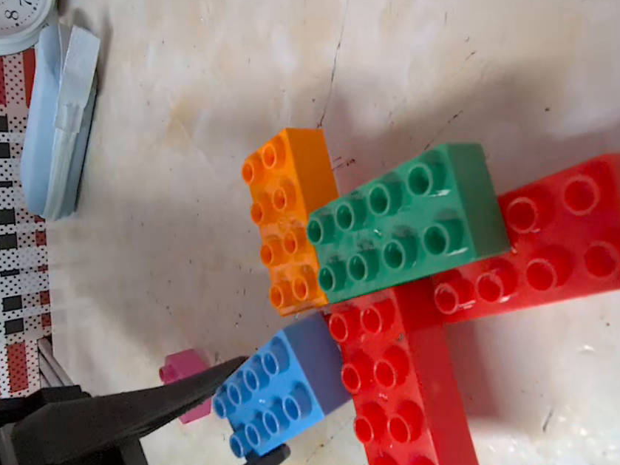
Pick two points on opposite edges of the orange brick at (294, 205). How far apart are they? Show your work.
Real size ≈ 6.3 cm
Edge pixels: (279, 133), (317, 309)
Size in pixels = √((317 - 279)² + (309 - 133)²) = 180 px
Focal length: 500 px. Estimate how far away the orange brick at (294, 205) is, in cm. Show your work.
Distance from the camera = focal length × real size / size in pixels = 500 × 6.3 / 180 = 17.5 cm
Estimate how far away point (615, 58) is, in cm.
13.8
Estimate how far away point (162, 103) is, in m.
0.341
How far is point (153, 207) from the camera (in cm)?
36.8
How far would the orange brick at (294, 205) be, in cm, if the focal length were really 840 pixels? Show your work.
Distance from the camera = focal length × real size / size in pixels = 840 × 6.3 / 180 = 29.4 cm
